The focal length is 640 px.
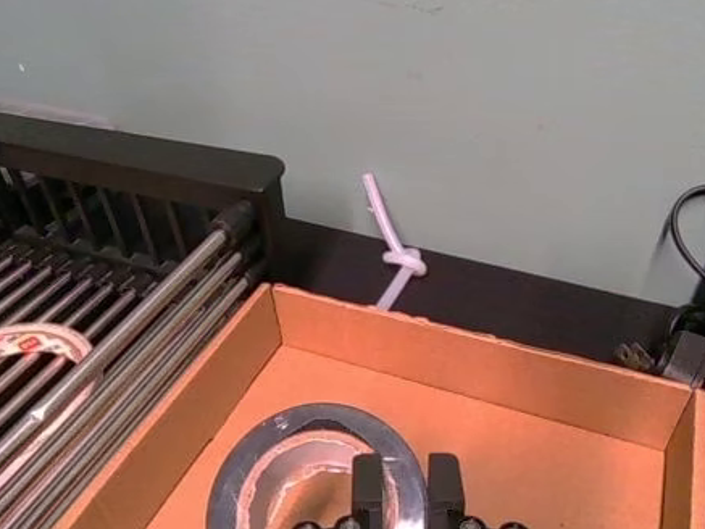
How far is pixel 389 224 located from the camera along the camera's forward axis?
381mm

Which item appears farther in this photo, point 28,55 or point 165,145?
point 28,55

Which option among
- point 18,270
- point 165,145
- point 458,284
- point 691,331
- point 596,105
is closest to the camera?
point 691,331

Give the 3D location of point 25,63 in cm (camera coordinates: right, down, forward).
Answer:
(-24.2, -14.9, 48.3)

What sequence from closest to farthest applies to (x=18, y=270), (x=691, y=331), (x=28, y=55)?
(x=691, y=331), (x=18, y=270), (x=28, y=55)

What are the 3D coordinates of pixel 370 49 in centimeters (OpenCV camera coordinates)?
(1.0, -11.5, 34.0)

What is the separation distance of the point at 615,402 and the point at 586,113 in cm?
14.0

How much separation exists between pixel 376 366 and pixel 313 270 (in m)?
0.095

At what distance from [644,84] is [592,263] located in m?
0.105

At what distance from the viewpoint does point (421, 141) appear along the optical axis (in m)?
0.357

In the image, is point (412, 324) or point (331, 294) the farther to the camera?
point (331, 294)

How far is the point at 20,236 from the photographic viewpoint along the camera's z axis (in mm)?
405

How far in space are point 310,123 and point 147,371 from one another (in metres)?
0.191

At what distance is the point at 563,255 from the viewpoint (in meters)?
0.356

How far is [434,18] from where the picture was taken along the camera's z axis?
314 millimetres

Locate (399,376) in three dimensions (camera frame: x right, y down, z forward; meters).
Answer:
(0.023, 0.054, 0.307)

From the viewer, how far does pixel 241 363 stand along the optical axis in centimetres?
29.8

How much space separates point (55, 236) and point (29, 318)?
0.206ft

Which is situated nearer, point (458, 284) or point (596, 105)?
point (596, 105)

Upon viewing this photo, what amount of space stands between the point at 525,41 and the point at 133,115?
0.936 ft

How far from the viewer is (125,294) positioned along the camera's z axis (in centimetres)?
35.8

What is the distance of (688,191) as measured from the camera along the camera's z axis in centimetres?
30.2

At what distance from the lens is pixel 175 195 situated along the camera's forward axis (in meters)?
0.317
